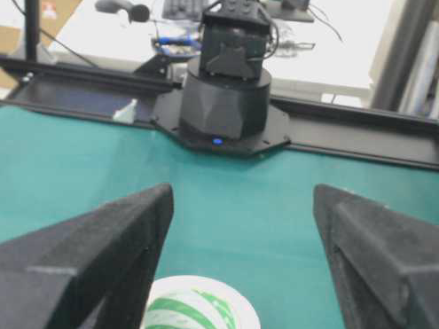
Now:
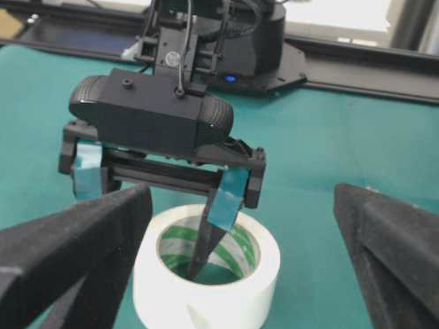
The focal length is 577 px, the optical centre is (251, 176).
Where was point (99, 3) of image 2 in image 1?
[93, 61]
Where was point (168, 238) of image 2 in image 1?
[154, 309]
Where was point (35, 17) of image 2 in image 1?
[30, 75]
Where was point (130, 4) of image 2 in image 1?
[123, 61]
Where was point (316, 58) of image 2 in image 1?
[300, 119]
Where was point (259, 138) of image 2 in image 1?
[243, 205]
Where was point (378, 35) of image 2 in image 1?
[361, 91]
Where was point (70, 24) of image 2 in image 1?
[64, 83]
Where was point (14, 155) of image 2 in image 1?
[7, 220]
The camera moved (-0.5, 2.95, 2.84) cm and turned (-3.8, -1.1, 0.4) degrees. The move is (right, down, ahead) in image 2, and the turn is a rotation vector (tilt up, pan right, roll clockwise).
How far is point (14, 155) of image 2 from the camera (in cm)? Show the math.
Same point in image 1: (7, 220)
Lens distortion: small
With the camera's turn undone = (7, 220) rotated by (3.8, 1.1, -0.4) degrees = (21, 183)
Disparity in y = 183 - 155 = 28 px
Pixels from centre = 183 - 176 = 7 px
Depth = (focal length * move down - pixels from centre * move ahead) / disparity = (577 * 2.95 - 7 * 2.84) / 28 = (1702.15 - 19.88) / 28 = 1682.27 / 28 = 60.1 cm
